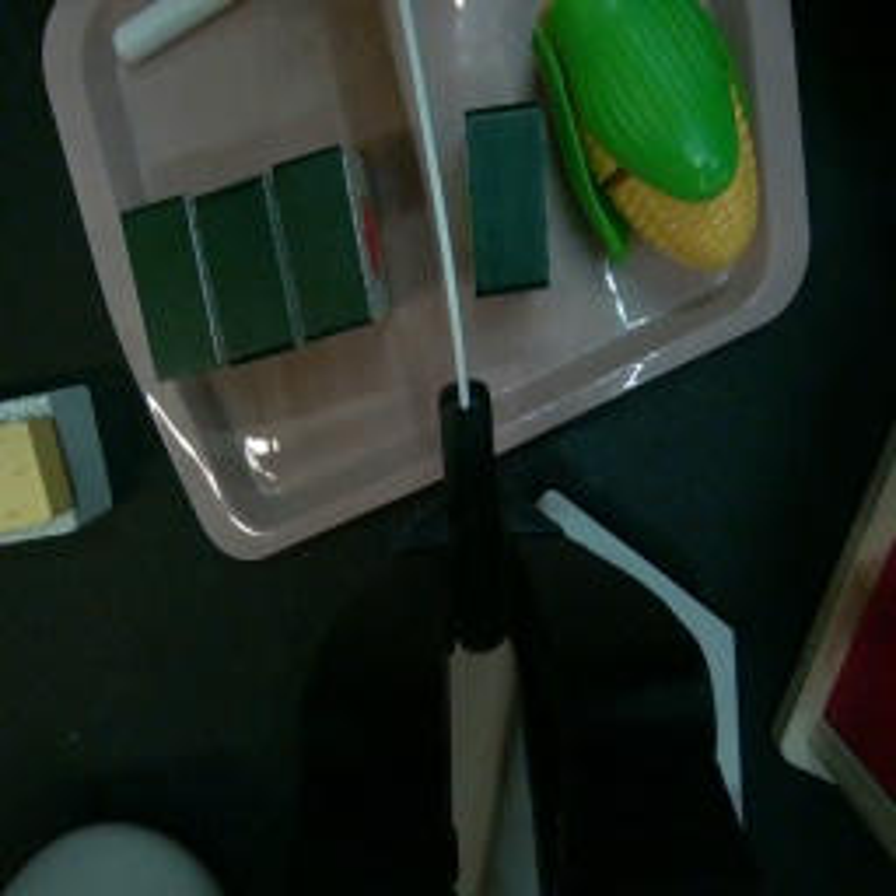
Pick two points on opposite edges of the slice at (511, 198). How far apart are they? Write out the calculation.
True size ≈ 2.0 cm
Opposite edges: (471, 200), (545, 198)
Size in pixels = √((545 - 471)² + (200 - 198)²) = 74 px
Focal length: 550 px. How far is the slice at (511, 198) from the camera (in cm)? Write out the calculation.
Depth = focal length × true size / size in pixels = 550 × 2.0 / 74 = 14.9 cm
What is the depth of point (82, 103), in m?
0.177
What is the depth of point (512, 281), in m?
0.154
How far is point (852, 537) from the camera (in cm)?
19.6
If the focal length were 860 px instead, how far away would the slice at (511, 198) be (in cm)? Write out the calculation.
Depth = focal length × true size / size in pixels = 860 × 2.0 / 74 = 23.2 cm
